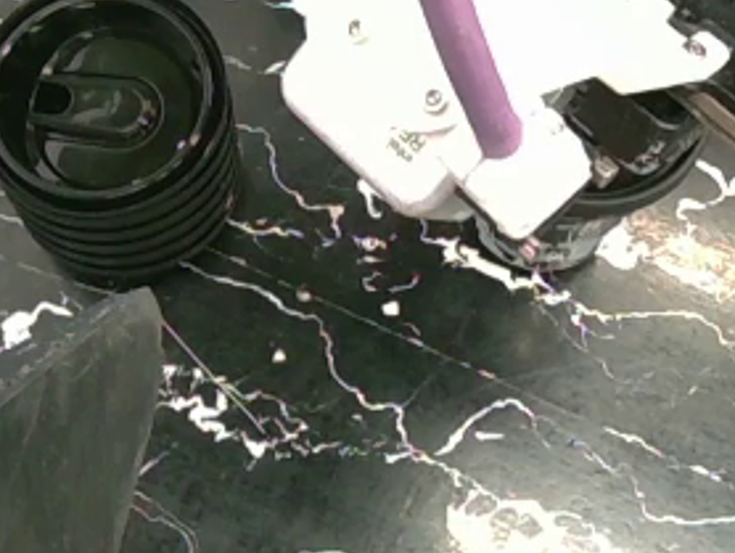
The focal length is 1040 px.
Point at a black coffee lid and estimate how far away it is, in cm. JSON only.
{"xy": [101, 115], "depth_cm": 37.7}
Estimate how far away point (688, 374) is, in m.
0.43
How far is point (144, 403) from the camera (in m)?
0.14
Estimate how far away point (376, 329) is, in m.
0.42
